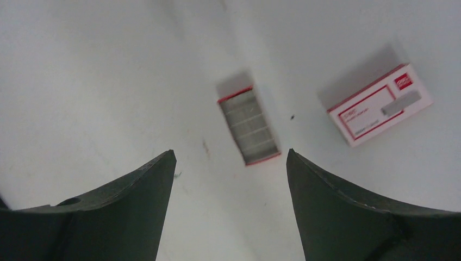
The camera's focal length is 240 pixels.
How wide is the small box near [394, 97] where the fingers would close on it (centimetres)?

About 3.7cm.

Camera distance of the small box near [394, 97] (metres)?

About 0.183m.

